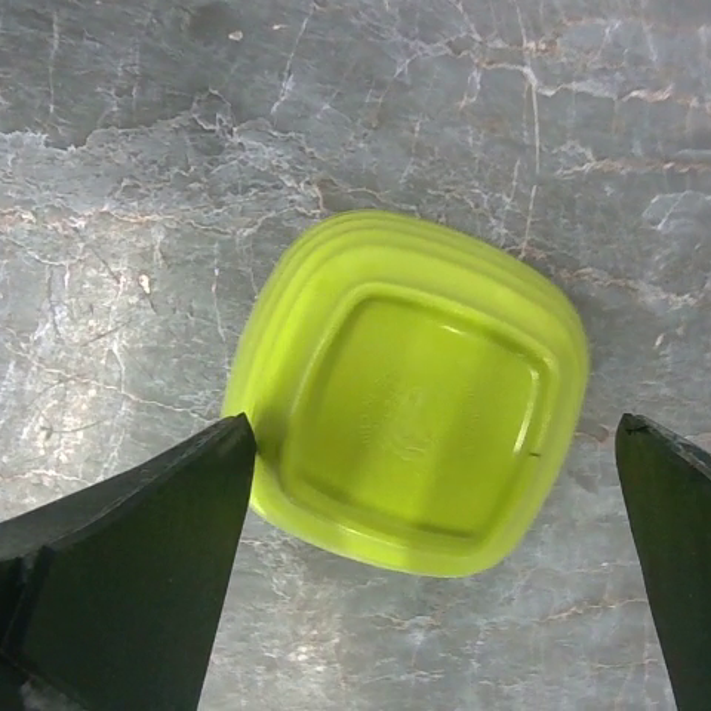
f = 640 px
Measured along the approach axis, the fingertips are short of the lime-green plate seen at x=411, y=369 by 0.013 m.
